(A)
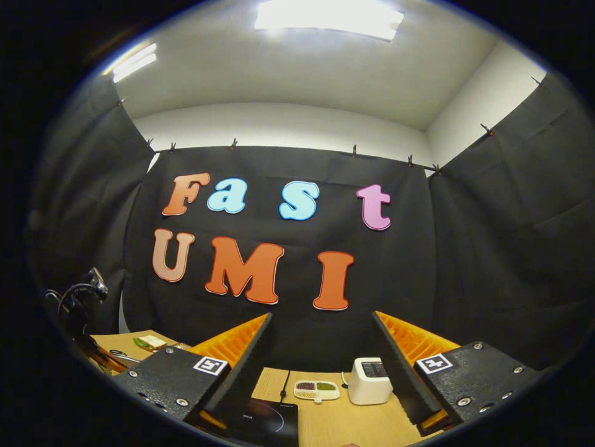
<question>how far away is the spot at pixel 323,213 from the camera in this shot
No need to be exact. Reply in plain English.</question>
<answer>Seen from the camera, the spot at pixel 323,213 lies at a depth of 80 cm.</answer>
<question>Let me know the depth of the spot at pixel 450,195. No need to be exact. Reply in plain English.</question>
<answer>Relative to the camera, the spot at pixel 450,195 sits at a depth of 73 cm.</answer>
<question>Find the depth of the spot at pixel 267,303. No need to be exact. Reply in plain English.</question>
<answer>The depth of the spot at pixel 267,303 is 69 cm.</answer>
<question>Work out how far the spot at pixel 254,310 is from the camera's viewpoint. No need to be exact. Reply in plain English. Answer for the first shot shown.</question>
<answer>The camera depth at the spot at pixel 254,310 is 69 cm.</answer>
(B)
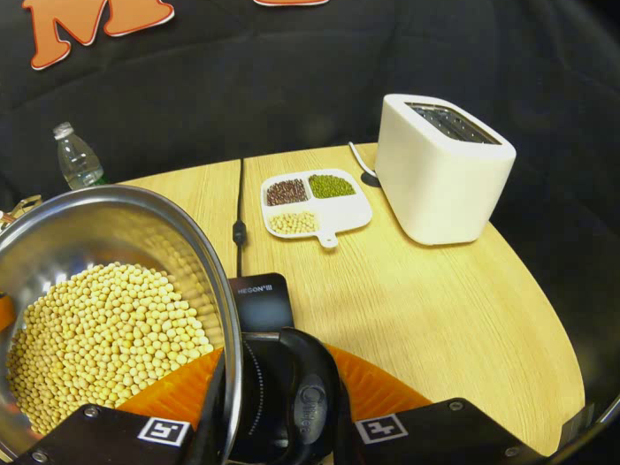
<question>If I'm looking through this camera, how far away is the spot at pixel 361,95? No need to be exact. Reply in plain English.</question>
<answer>Looking through the camera, the spot at pixel 361,95 is about 57 cm away.</answer>
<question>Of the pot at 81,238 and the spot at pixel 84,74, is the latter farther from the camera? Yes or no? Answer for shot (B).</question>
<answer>yes</answer>
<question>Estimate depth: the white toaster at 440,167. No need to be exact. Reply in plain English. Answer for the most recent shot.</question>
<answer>The camera sees the white toaster at 440,167 at a depth of 26 cm.</answer>
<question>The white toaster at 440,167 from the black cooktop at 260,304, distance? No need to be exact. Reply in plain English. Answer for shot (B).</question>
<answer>Measured point to point, the white toaster at 440,167 and the black cooktop at 260,304 are 23 cm apart.</answer>
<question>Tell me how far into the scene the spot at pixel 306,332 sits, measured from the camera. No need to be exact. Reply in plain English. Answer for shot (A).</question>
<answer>In camera coordinates, the spot at pixel 306,332 has a depth of 66 cm.</answer>
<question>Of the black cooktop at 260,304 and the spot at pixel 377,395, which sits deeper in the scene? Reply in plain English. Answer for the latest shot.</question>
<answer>Ranking the black cooktop at 260,304 and the spot at pixel 377,395 by depth, the farther comes out as the black cooktop at 260,304.</answer>
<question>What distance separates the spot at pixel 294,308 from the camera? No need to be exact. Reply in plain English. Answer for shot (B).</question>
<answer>The spot at pixel 294,308 has a depth from the camera of 28 cm.</answer>
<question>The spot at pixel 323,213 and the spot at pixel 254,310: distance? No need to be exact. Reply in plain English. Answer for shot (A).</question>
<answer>A string stretched from the spot at pixel 323,213 to the spot at pixel 254,310 would measure 52 cm.</answer>
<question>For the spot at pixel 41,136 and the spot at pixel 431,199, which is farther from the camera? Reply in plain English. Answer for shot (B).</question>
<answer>Depth comparison of the spot at pixel 41,136 and the spot at pixel 431,199: the farther is the spot at pixel 41,136.</answer>
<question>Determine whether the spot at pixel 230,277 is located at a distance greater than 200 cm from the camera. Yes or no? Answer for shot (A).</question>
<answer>no</answer>
